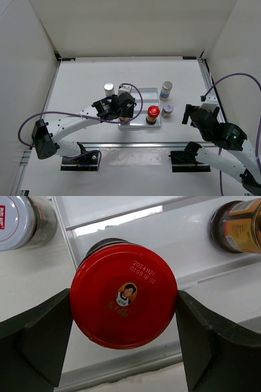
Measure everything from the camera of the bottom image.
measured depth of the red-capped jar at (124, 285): 13.1 cm
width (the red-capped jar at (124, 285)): 6.3 cm
